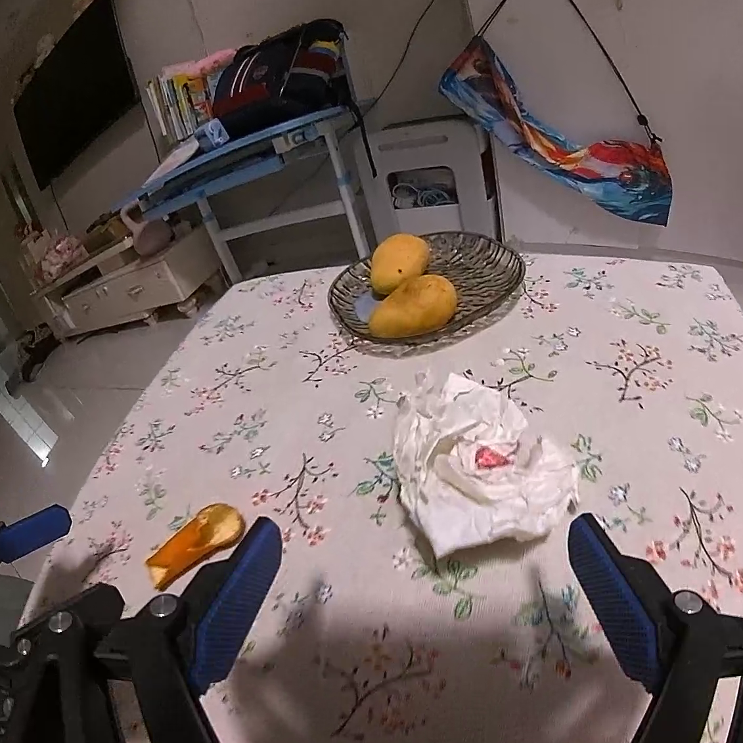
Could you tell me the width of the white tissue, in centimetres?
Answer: 6.5
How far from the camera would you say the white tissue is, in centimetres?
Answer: 14.3
